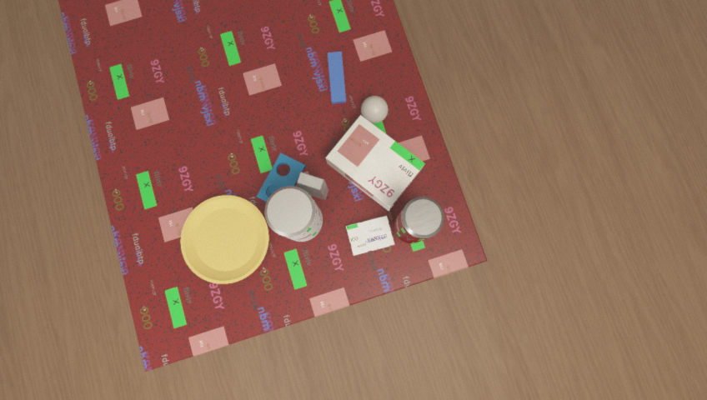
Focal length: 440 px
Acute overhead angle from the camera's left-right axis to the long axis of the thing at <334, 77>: 85°
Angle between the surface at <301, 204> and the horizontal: 0°
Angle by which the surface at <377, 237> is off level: 0°
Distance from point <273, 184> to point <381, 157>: 17cm
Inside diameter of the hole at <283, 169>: 2cm
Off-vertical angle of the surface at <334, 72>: 90°
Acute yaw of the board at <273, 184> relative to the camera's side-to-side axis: 63°
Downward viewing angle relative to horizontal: 81°
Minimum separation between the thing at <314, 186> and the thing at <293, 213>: 1cm
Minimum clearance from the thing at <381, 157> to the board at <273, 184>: 3cm
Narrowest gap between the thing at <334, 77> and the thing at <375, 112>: 3cm
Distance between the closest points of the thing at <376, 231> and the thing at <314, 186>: 5cm
